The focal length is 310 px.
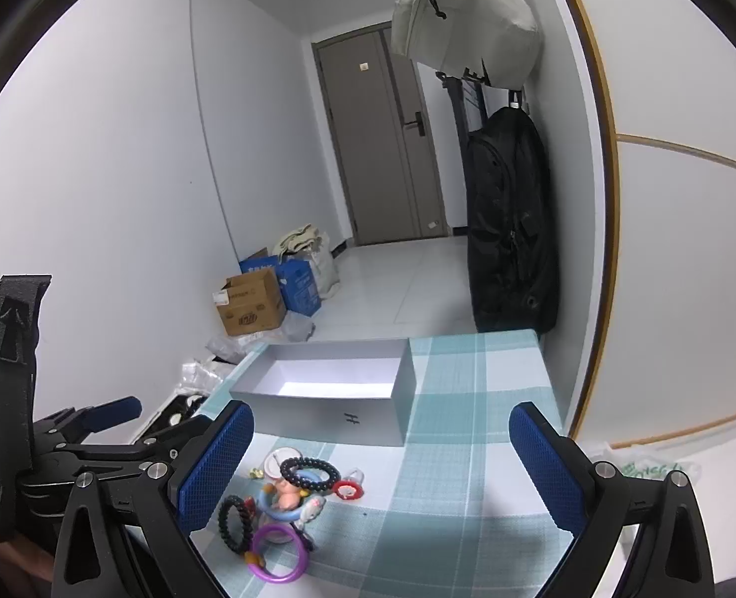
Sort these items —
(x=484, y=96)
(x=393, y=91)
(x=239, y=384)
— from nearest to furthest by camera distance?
1. (x=239, y=384)
2. (x=484, y=96)
3. (x=393, y=91)

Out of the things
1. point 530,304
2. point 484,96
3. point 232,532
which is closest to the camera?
point 232,532

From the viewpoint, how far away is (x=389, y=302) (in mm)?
1578

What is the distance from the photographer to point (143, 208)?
0.927 meters

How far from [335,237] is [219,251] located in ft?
4.431

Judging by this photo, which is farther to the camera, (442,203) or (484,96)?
(442,203)

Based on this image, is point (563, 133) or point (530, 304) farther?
point (530, 304)

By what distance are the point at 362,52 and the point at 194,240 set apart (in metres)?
2.111

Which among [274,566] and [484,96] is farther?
[484,96]

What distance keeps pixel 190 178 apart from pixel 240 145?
1.465ft

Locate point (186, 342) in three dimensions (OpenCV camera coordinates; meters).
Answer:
(-0.768, 0.171, 1.124)

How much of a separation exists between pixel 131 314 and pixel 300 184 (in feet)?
5.013

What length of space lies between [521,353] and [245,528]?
0.352 metres

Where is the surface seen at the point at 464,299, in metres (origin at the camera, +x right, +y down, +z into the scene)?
(0.461, 0.001, 1.428)

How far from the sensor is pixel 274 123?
174.6 cm

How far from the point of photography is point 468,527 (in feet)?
0.553

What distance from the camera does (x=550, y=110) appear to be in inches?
13.45

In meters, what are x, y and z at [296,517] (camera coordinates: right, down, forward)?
(-0.060, 0.175, 0.198)

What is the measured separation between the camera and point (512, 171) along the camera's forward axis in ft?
1.349

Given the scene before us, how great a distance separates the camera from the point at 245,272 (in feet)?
4.815

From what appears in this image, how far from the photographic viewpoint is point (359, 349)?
1.128ft

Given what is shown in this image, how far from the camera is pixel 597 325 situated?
338 mm

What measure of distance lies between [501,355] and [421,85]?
2.446 metres
